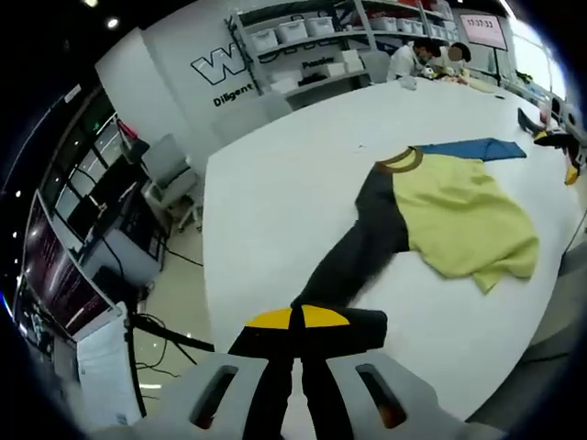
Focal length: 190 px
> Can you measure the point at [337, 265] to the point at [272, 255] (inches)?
About 5.7 in
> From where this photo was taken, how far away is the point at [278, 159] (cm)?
About 57.8 cm
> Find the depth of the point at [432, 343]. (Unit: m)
About 0.161 m
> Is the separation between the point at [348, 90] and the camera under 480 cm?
Yes
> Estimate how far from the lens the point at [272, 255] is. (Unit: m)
About 0.341 m
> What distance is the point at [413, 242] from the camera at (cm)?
About 25.9 cm
